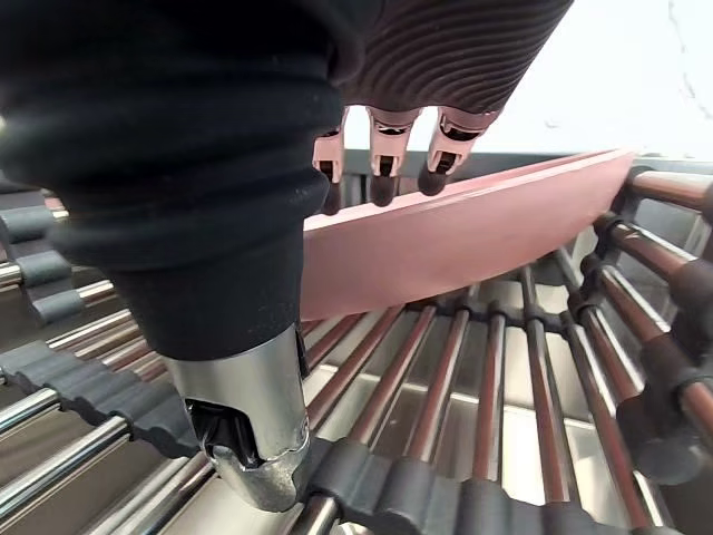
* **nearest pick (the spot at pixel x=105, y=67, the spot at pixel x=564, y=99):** the spot at pixel x=105, y=67
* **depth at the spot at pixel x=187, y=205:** 4 cm
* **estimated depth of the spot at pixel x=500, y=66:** 8 cm
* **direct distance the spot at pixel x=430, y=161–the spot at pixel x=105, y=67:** 12 cm
